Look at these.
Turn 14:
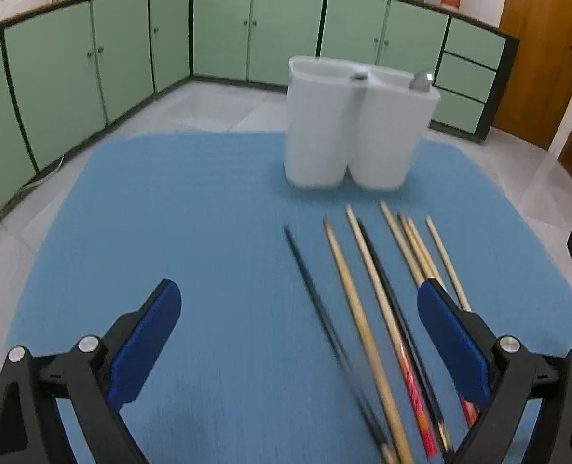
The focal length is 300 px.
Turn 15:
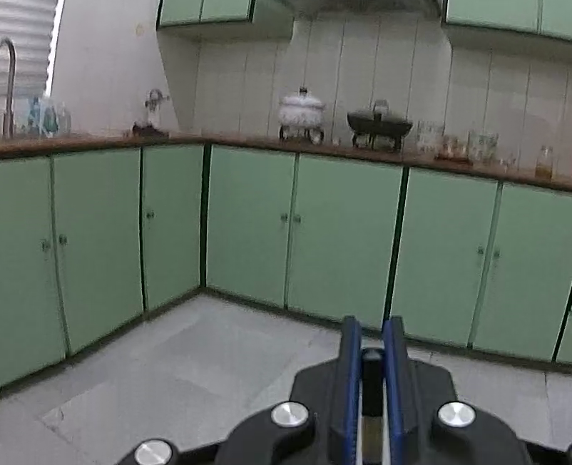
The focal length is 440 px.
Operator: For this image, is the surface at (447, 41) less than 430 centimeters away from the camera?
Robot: Yes.
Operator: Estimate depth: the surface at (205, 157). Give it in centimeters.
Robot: 203.3 centimeters.
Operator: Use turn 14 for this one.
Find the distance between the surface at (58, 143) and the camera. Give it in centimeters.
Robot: 103.9 centimeters.
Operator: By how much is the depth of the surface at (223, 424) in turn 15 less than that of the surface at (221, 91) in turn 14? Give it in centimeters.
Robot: 55.5 centimeters.
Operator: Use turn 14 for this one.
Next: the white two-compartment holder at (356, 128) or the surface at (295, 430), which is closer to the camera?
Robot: The surface at (295, 430).
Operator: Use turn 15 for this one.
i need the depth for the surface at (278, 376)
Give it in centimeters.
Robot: 152.2 centimeters.
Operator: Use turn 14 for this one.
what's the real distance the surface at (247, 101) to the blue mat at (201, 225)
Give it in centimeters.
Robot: 163.4 centimeters.
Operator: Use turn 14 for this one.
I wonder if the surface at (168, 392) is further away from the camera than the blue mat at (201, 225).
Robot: No.
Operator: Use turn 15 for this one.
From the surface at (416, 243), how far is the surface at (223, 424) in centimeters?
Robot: 98.8 centimeters.
